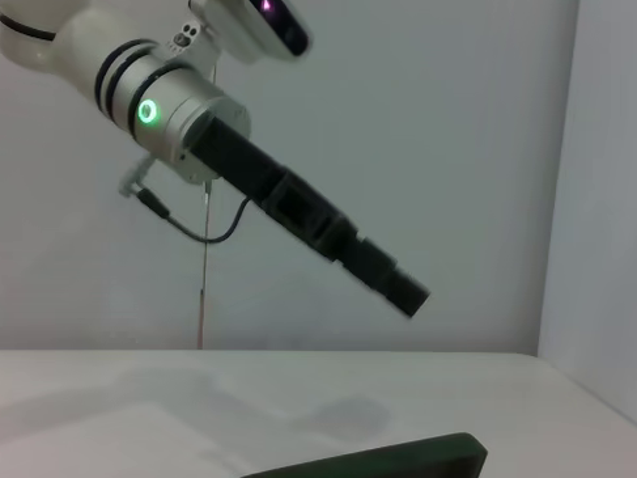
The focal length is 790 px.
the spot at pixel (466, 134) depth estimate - 83 cm.
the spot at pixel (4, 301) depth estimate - 78 cm.
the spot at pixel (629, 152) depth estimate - 73 cm.
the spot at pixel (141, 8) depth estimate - 74 cm.
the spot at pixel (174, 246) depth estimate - 79 cm.
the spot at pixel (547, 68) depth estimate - 83 cm.
